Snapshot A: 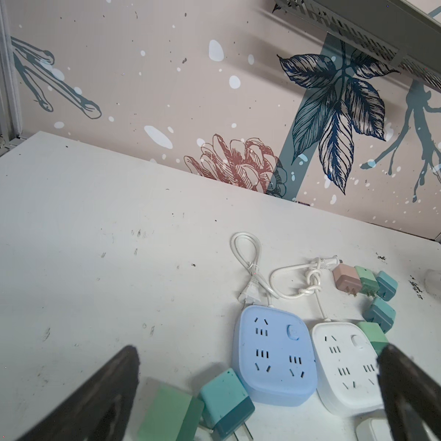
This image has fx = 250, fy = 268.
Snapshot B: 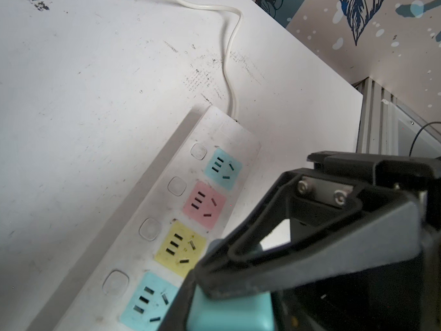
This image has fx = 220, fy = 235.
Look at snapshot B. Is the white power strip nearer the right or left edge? Left
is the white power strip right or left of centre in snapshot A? Right
